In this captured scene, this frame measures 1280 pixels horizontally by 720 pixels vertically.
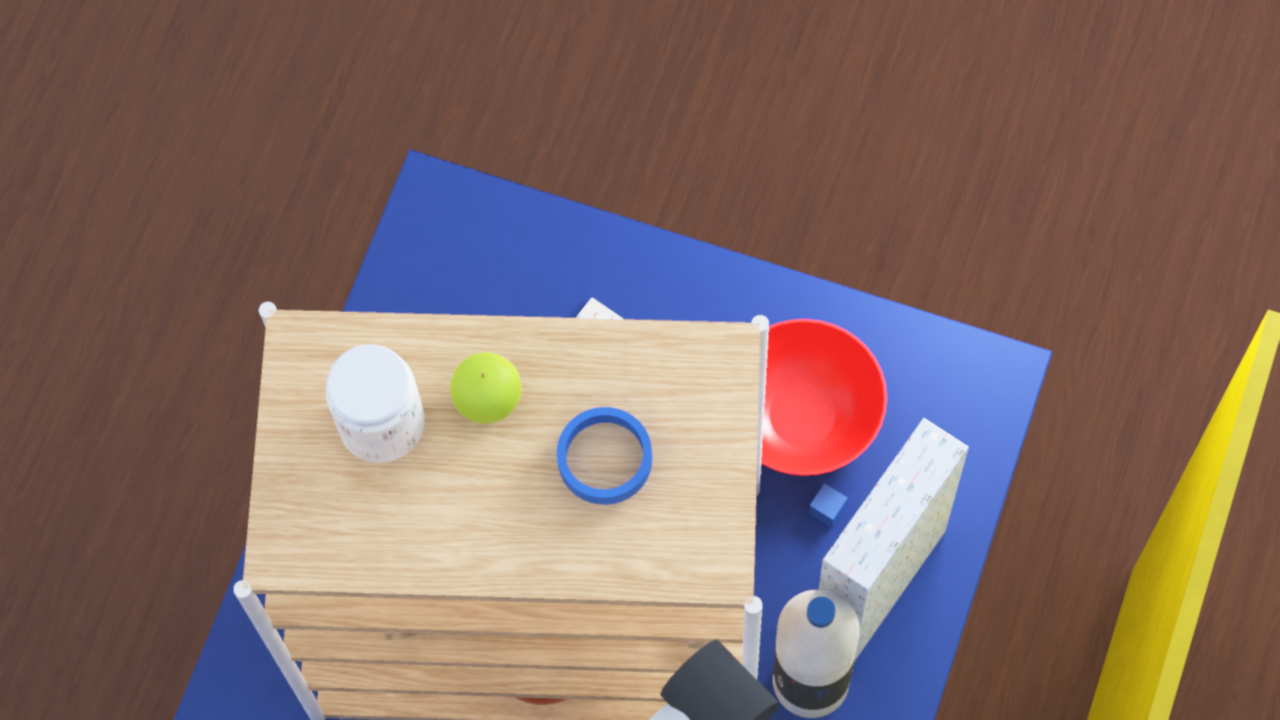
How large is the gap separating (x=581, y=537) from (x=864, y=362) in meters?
0.693

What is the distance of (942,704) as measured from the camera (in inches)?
156.38

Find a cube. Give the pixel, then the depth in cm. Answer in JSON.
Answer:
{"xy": [828, 505], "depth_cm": 324.8}

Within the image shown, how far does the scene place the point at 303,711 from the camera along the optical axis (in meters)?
3.211

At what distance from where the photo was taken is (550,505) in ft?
8.888

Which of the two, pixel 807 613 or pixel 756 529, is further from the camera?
pixel 756 529

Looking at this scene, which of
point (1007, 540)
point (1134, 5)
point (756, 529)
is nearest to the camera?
point (756, 529)

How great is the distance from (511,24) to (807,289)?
1.152m

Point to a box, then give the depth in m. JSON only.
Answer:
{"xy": [895, 527], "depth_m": 2.942}

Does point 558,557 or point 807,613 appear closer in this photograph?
point 558,557

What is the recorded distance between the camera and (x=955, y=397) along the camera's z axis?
3.323 metres

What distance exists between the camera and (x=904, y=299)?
13.734 ft

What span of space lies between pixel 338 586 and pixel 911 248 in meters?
1.726

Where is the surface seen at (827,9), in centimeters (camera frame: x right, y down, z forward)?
(29.3, -54.8, 435.6)

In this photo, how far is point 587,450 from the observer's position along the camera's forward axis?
2.727 m

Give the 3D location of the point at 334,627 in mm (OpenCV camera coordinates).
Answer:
(-308, 270, 2814)

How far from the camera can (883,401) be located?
3251 mm

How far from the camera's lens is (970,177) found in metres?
4.252

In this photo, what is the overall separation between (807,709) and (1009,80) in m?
1.468
